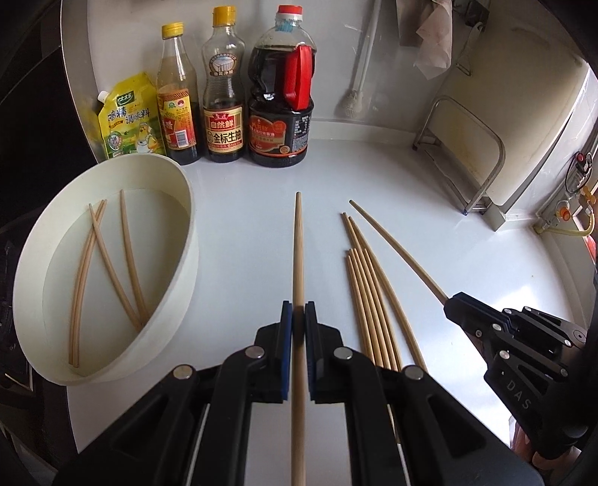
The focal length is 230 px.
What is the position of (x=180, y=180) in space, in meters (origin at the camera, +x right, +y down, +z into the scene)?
(-0.131, -0.070, 0.226)

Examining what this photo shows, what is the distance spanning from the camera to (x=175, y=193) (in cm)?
26.1

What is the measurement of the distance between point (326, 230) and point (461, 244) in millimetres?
241

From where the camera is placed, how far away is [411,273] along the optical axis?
0.275 meters

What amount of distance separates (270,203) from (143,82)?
31.9 cm

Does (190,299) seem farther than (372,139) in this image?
No

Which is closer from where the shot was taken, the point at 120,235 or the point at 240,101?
the point at 120,235

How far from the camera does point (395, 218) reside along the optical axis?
12.96 inches

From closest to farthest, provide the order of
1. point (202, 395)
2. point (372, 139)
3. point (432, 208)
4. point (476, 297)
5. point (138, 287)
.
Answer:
point (202, 395) < point (138, 287) < point (476, 297) < point (432, 208) < point (372, 139)

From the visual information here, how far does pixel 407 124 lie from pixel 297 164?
29.2 cm

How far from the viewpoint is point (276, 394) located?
6.2 cm

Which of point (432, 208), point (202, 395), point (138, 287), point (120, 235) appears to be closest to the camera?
point (202, 395)

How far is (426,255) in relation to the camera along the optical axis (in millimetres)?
297

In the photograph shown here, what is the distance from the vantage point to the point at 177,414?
4.5 cm

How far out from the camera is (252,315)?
22.2 centimetres

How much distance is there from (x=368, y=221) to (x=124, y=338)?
0.334m

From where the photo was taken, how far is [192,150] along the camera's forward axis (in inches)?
13.07

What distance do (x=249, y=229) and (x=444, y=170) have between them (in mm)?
413

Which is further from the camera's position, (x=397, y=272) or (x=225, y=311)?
(x=397, y=272)

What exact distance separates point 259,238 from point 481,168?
40.5cm

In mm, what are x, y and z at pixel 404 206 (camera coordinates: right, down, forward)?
(173, -60, 347)

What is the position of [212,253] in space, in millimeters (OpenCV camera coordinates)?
(-102, 12, 259)

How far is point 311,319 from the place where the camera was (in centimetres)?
10.1
